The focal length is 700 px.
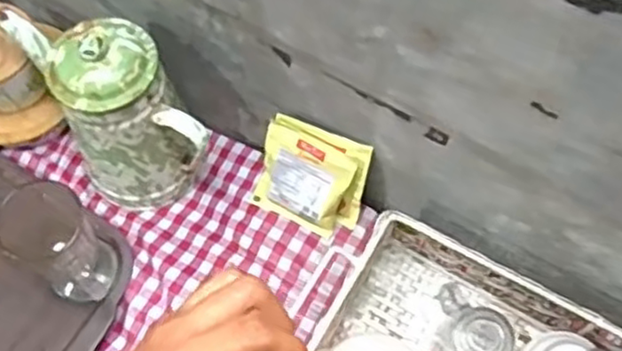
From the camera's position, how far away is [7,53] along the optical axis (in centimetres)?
70.9

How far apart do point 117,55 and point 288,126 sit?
6.47 inches

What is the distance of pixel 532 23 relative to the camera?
0.396 meters

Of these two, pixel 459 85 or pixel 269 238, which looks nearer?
pixel 459 85

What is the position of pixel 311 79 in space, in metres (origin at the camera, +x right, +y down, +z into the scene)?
(0.000, -0.082, 0.595)

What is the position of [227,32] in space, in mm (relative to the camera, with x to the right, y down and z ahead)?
(-72, -124, 604)

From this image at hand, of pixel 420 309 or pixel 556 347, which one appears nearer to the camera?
pixel 556 347

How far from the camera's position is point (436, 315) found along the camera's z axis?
0.674 metres

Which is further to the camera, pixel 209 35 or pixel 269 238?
pixel 269 238

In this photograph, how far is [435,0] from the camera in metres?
0.424

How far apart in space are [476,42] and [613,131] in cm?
10.2

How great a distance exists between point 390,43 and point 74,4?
395 millimetres

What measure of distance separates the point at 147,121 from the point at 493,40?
0.338 m

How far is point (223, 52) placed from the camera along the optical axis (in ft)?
2.068

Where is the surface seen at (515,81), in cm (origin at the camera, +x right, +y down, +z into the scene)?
(12.9, -6.0, 44.3)

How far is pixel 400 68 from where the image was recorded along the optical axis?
0.504 meters

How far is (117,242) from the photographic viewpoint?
0.714 metres

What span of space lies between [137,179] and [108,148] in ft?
0.207

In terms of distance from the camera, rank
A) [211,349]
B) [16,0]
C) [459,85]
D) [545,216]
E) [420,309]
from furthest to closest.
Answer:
[16,0] > [420,309] > [545,216] > [459,85] > [211,349]

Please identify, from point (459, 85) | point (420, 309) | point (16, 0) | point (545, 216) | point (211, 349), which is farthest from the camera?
point (16, 0)

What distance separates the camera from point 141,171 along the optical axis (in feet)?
2.278

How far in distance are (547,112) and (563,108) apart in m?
0.013

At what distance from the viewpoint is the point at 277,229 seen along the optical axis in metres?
0.710
